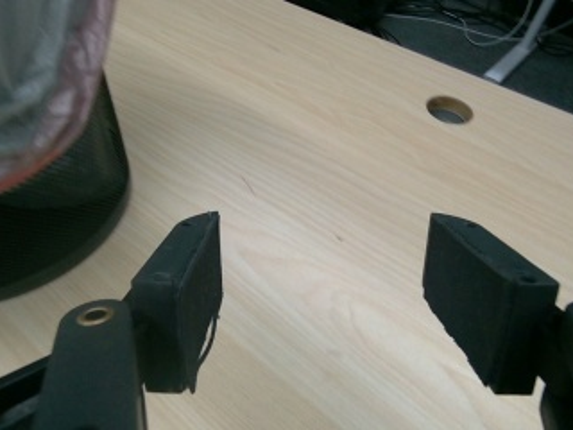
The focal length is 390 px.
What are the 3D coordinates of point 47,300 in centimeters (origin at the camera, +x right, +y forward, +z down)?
(-16.0, 26.0, 5.7)

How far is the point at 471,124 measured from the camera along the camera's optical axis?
1.314 ft

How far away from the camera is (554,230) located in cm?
31.8

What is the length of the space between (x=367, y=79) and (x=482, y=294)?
1.338 ft

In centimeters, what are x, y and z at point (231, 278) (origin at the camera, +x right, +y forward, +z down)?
(-3.9, 27.7, 4.5)

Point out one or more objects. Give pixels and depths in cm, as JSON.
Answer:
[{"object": "bin", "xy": [9, 223], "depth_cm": 25.0}]

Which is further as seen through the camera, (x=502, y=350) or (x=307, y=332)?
(x=307, y=332)

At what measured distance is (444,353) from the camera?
249mm

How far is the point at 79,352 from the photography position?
0.193 ft

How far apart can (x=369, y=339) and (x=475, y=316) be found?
18.5cm

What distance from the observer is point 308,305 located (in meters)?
0.266

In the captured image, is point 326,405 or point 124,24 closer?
point 326,405

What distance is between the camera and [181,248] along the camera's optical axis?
0.083 metres

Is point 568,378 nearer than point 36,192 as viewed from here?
Yes

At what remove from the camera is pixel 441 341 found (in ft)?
0.834

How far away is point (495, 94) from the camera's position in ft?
1.435

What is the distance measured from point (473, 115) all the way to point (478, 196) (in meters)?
0.121

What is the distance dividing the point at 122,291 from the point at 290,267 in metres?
0.118
